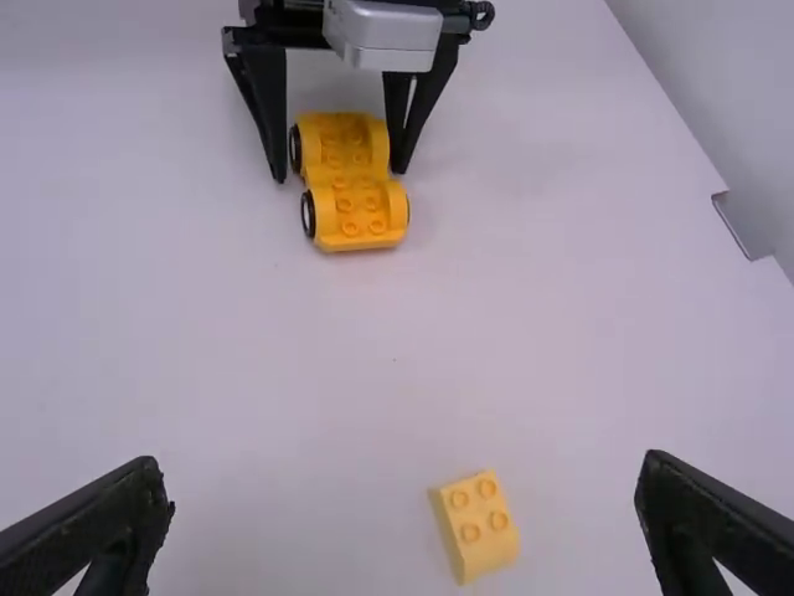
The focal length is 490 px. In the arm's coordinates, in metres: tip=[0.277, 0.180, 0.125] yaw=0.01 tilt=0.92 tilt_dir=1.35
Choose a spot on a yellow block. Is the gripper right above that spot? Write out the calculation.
Yellow block: at (469, 508)
Going straight down, the gripper lands at: (310, 510)
Offset right in the picture ≈ 0.075 m
Offset up in the picture ≈ 0.000 m
Picture right, in the arm's axes = (cos(yaw), sin(yaw)) = (cos(0.01), sin(0.01)) = (1.000, 0.010)
Picture up, in the arm's axes = (-sin(yaw), cos(yaw)) = (-0.010, 1.000)
Move = offset right × picture right + offset up × picture up = 0.075 × (1.000, 0.010) + 0.000 × (-0.010, 1.000) = (0.075, 0.001) m
New position = tip + move = (0.277, 0.180) + (0.075, 0.001) = (0.352, 0.181) m
Distance to move = √(0.075² + 0.001²) = 0.075 m
Lined up (within 0.02 m)? 0.075 ≥ 0.02, so no
